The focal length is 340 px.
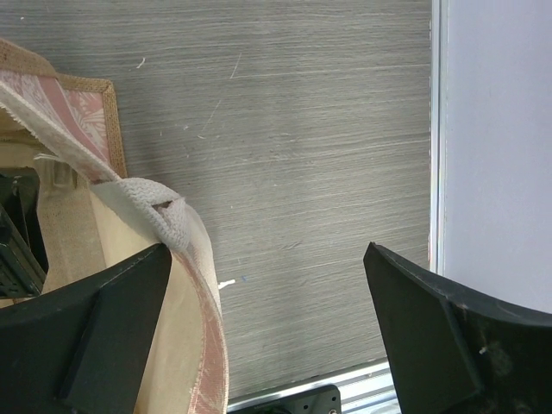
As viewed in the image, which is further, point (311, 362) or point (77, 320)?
point (311, 362)

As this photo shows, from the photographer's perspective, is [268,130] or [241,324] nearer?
[268,130]

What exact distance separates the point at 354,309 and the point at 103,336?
0.392 meters

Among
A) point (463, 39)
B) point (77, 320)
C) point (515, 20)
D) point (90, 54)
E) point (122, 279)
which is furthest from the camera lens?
point (463, 39)

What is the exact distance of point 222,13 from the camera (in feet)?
1.097

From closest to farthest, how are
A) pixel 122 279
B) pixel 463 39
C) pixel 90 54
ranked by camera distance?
pixel 122 279
pixel 90 54
pixel 463 39

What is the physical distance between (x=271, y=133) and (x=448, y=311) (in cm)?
31.2

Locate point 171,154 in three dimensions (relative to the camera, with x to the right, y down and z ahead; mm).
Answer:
(-103, -58, 347)

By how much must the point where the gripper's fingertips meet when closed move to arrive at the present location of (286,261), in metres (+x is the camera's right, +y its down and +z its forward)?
(0.020, 0.043, 0.254)

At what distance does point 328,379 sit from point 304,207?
24.0 cm

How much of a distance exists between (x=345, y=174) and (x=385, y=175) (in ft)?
0.180

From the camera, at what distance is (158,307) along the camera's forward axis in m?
0.136

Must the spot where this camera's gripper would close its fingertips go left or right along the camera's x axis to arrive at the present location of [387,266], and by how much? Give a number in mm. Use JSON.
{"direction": "right", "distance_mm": 44}

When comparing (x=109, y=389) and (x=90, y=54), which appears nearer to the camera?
(x=109, y=389)

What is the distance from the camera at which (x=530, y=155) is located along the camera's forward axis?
366 millimetres

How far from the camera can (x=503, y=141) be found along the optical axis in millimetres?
391

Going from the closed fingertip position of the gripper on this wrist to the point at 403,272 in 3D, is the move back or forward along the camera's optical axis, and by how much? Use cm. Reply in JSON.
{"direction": "back", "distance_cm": 4.1}

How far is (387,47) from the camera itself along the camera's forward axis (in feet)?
1.263

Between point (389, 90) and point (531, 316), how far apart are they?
0.375 meters

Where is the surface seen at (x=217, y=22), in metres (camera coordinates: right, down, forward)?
(-0.053, -0.187, 0.335)

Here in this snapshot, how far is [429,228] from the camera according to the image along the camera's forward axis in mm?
447

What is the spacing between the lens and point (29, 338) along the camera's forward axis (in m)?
0.066

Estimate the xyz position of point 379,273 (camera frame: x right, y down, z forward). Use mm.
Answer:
(42, 25, 132)

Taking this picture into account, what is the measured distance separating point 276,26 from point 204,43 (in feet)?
0.254

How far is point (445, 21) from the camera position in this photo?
0.398 meters

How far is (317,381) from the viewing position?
1.468ft

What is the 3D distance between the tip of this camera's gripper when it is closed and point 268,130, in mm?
243
